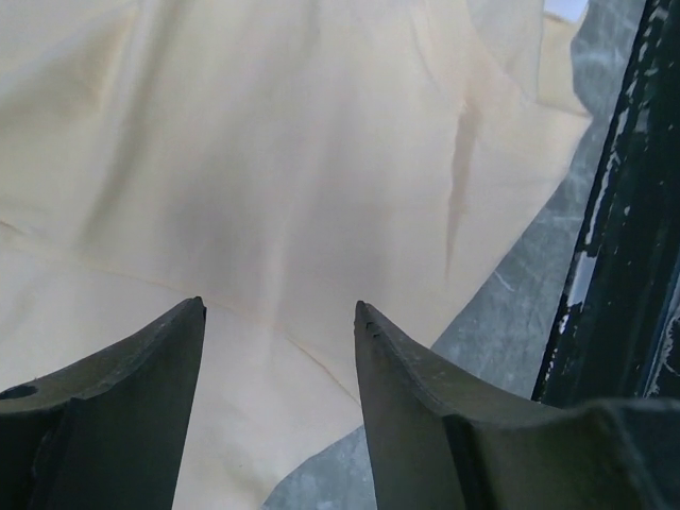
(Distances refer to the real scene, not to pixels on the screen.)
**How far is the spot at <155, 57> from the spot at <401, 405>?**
around 191 mm

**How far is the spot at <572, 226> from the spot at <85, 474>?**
around 272 mm

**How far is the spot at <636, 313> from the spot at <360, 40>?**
around 222 mm

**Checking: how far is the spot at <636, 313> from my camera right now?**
around 282 mm

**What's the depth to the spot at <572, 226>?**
around 272 mm

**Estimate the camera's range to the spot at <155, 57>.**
around 201 mm

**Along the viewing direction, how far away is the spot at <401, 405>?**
around 85 mm

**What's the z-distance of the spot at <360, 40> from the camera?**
around 232 mm

